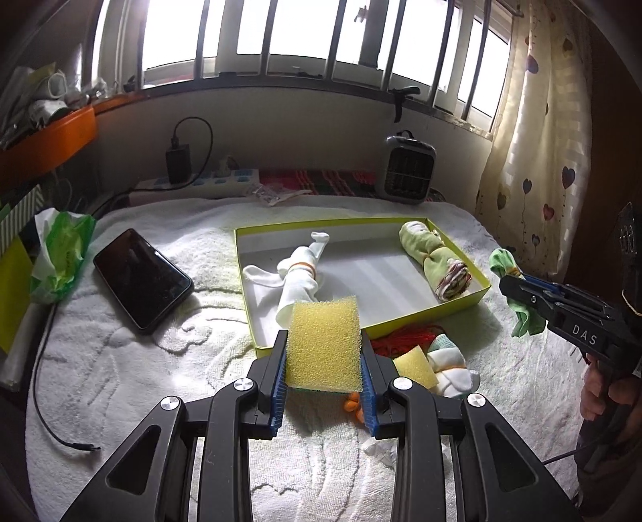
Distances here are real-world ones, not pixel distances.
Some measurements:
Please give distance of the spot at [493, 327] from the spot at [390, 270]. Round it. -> 16 centimeters
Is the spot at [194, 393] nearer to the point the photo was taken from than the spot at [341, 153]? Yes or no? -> yes
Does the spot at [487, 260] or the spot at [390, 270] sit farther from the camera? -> the spot at [487, 260]
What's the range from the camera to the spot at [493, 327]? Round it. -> 25 centimeters
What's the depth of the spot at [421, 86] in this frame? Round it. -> 49 centimeters
